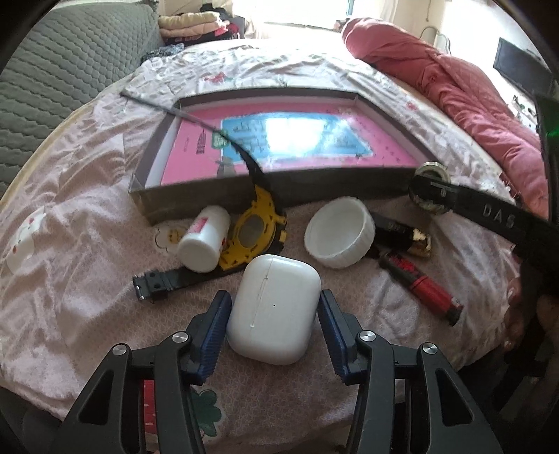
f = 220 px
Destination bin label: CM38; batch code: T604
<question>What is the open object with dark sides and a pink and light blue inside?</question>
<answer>It is a shallow, open box or tray.</answer>
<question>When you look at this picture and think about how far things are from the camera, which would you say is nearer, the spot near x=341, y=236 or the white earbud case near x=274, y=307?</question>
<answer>Between the spot near x=341, y=236 and the white earbud case near x=274, y=307, the one closer to the camera is the white earbud case.</answer>
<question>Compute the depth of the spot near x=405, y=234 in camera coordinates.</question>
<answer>The z-distance from the camera to the spot near x=405, y=234 is 15.4 cm.</answer>
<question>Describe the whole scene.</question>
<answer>An open, dark-sided box with a pink and light blue inside sits on a patterned cloth, with several small white, black, yellow and red items in front of it. Black gripper fingers reach in from the bottom and another black mechanical part is at the right. Folded fabrics and a red cloth can be seen in the background.</answer>
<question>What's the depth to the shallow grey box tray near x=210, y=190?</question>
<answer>The scene depth at the shallow grey box tray near x=210, y=190 is 14.6 cm.</answer>
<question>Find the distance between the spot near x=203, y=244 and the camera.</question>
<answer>From the look of it, the spot near x=203, y=244 is 12.1 cm from the camera.</answer>
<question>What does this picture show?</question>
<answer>It shows black gripper fingers around a white rounded object on a patterned cloth, with other small items and an open box nearby.</answer>
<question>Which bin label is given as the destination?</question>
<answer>The destination bin label is CM38.</answer>
